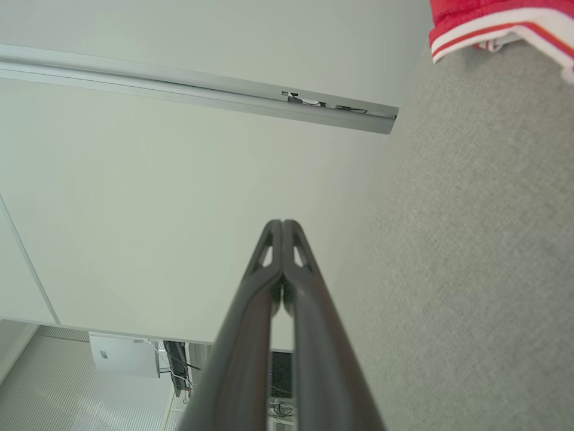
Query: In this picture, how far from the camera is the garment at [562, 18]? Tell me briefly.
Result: The camera is separated from the garment at [562, 18] by 12.3cm.
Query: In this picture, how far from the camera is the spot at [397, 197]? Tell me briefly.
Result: The camera is separated from the spot at [397, 197] by 31.8cm.
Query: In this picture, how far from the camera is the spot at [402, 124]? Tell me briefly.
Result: The camera is separated from the spot at [402, 124] by 35.7cm.
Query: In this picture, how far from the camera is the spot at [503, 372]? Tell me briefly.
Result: The camera is separated from the spot at [503, 372] by 15.9cm.
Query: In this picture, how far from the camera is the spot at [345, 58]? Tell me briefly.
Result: The camera is separated from the spot at [345, 58] by 58.7cm.
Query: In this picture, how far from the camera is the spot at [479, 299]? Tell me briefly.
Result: The camera is separated from the spot at [479, 299] by 18.1cm.
